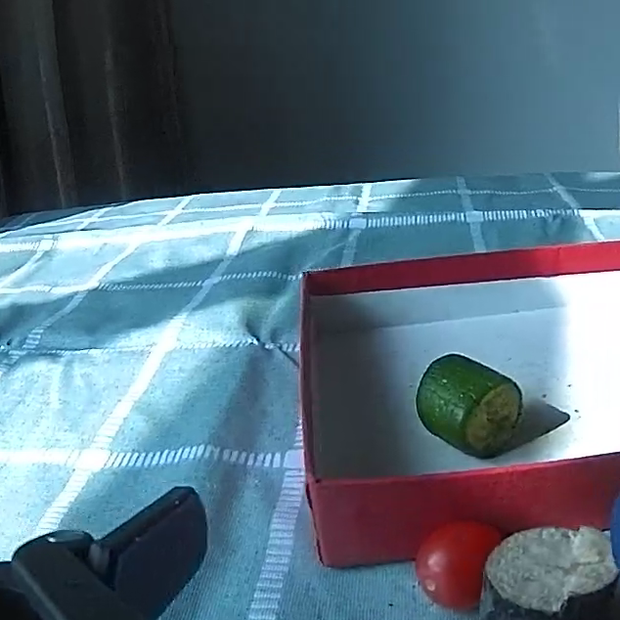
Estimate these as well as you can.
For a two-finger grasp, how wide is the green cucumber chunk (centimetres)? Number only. 4.0
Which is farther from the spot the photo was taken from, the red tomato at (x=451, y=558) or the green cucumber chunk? green cucumber chunk
